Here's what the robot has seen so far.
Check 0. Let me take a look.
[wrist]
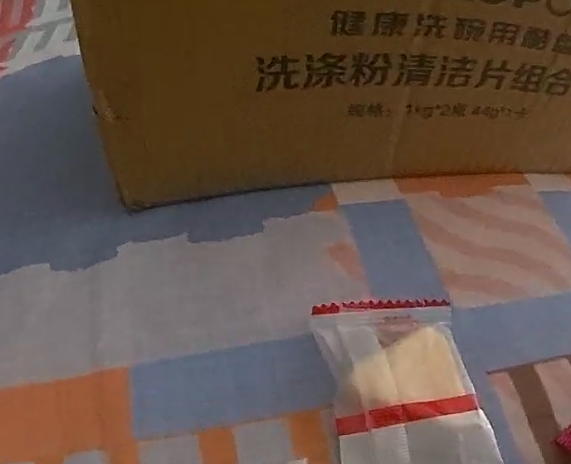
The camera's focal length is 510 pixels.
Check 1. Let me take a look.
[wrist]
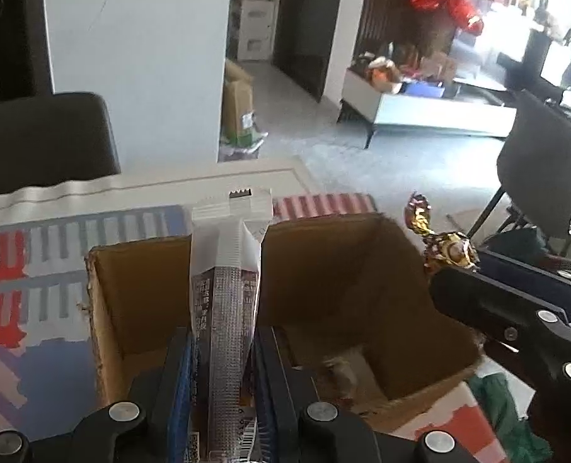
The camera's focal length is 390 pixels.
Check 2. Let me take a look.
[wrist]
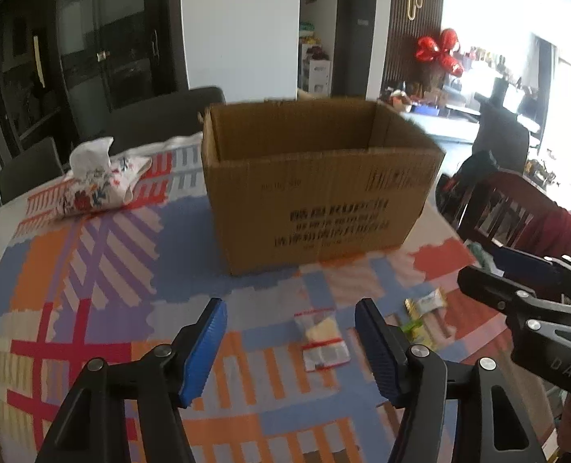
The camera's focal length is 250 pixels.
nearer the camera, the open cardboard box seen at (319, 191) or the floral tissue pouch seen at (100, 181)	The open cardboard box.
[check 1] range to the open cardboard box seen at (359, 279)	35.5 cm.
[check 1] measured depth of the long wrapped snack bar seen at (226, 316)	11.2 cm.
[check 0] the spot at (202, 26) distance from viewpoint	13.8 cm.
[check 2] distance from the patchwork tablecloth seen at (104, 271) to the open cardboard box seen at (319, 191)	30.1 cm.
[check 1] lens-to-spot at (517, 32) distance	257.6 cm.
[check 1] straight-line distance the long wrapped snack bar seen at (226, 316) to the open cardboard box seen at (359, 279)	25.8 cm.
